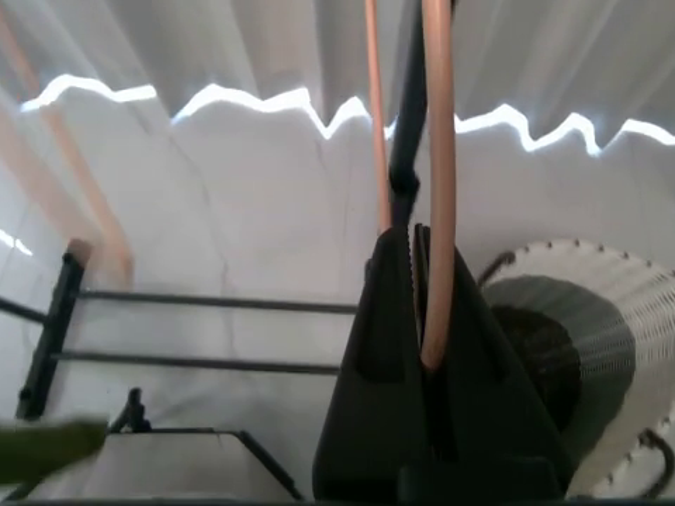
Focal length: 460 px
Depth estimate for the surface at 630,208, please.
The surface at 630,208 lies at roughly 116.8 cm from the camera.

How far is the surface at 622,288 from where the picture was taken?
The surface at 622,288 is at a depth of 72.3 cm.

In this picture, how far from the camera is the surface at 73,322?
Seen from the camera, the surface at 73,322 lies at a depth of 109.9 cm.

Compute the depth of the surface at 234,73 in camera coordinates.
The camera is separated from the surface at 234,73 by 120.6 cm.

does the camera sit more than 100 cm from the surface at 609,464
no

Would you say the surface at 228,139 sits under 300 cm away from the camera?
yes

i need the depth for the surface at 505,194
From the lens, the surface at 505,194 is about 118.7 cm away.

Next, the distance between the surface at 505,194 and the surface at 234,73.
From the surface at 505,194 to the surface at 234,73 it is 78.2 cm.

